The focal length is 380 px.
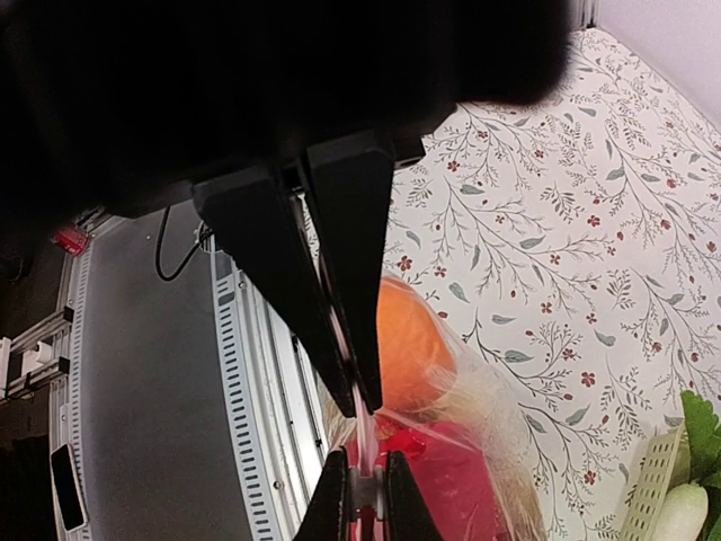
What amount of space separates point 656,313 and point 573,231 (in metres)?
0.144

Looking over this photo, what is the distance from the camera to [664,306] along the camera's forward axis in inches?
13.66

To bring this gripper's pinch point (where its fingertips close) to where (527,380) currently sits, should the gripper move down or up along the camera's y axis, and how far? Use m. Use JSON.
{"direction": "down", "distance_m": 0.065}

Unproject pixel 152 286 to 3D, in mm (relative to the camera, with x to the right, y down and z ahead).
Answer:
(-354, 31, 585)

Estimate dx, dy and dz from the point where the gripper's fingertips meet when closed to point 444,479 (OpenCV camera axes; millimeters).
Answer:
(25, 15, 15)

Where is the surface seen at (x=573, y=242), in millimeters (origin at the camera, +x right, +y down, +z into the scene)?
(256, -31, 416)

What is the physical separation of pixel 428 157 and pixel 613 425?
42.3cm

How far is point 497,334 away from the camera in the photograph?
0.398 meters

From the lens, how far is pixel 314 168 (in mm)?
82

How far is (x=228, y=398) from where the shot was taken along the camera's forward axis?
0.455 metres

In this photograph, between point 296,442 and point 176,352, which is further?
point 176,352

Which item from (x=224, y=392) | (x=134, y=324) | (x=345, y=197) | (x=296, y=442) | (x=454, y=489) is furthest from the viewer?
(x=134, y=324)

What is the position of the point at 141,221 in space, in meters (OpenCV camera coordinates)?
(-0.439, -0.094, 0.677)

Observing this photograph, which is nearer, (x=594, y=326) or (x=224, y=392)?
(x=594, y=326)

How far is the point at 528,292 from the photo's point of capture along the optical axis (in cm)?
40.8

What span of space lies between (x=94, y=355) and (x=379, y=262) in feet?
2.267

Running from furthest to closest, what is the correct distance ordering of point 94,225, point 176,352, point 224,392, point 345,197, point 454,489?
point 94,225 → point 176,352 → point 224,392 → point 454,489 → point 345,197

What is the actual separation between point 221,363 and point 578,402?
436 millimetres

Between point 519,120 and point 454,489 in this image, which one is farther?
point 519,120

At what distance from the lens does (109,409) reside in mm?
502

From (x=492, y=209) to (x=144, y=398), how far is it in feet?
1.847

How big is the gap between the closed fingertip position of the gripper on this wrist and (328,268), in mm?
53

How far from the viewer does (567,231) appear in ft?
1.395

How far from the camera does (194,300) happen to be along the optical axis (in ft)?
1.782

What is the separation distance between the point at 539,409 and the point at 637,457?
0.411 ft

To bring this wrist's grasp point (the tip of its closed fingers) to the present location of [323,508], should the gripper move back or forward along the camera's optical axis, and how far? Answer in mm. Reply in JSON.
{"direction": "back", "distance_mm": 28}

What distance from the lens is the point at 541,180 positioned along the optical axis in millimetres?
466
